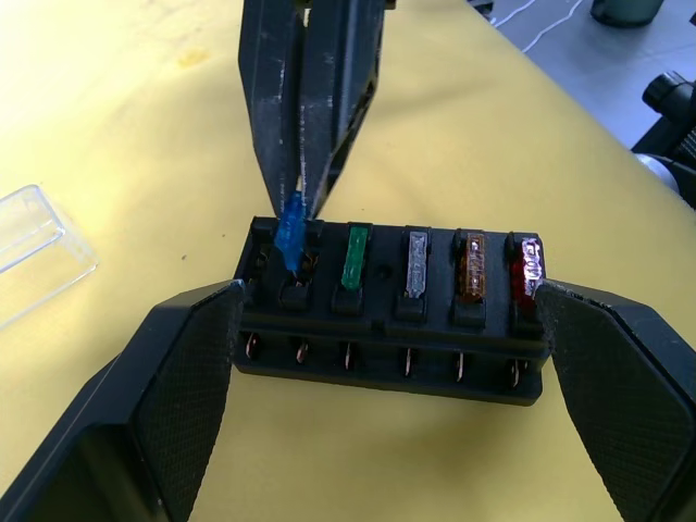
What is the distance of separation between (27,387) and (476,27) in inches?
11.08

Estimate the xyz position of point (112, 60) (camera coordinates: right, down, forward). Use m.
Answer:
(-0.151, -0.131, 0.274)

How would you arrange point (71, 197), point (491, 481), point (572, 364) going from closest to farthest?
point (572, 364) < point (491, 481) < point (71, 197)

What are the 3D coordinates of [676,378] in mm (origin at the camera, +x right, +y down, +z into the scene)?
(47, 16, 60)

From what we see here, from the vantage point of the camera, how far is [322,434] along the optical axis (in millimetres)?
127

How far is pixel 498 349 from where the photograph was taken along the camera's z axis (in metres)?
0.112

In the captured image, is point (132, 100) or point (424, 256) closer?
point (424, 256)

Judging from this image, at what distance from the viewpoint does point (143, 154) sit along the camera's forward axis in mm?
210

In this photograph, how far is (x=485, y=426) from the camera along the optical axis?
4.83 inches

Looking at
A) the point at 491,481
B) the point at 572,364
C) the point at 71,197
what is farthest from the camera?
the point at 71,197

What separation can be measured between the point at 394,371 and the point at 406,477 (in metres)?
0.028

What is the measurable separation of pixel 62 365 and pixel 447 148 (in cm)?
17.4

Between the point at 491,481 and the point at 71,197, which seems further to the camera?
the point at 71,197

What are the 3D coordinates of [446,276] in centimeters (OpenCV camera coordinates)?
(2.8, 0.4, 12.1)

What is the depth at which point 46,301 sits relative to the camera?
0.539ft

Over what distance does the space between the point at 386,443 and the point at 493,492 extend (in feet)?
0.100

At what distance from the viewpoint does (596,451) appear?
0.252ft

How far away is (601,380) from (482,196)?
109mm

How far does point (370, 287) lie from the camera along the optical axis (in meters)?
0.121

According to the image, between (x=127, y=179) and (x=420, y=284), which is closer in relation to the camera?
(x=420, y=284)

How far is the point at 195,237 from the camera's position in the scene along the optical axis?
174 millimetres

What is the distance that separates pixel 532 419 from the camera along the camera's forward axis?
123 mm

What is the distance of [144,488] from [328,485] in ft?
0.222
